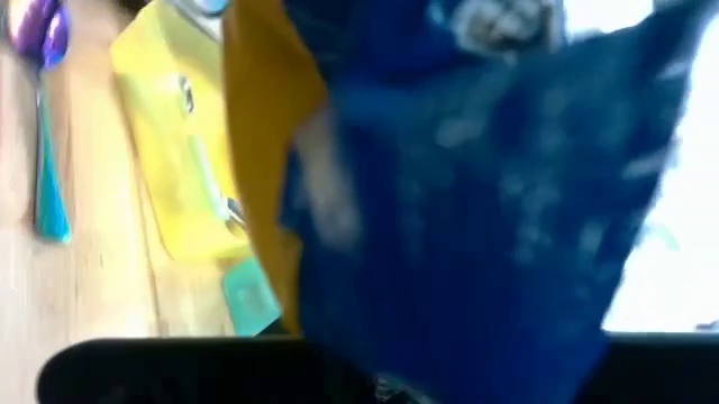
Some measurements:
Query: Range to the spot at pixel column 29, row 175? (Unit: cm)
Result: 23.3 cm
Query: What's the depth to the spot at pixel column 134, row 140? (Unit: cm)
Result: 33.3 cm
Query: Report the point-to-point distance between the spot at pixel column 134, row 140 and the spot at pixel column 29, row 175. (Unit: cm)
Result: 10.7 cm
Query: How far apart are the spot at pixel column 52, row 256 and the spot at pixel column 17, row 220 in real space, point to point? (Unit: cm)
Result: 2.8 cm
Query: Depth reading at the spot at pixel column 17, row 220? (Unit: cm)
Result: 21.6 cm
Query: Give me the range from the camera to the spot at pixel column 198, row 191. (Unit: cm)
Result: 30.3 cm
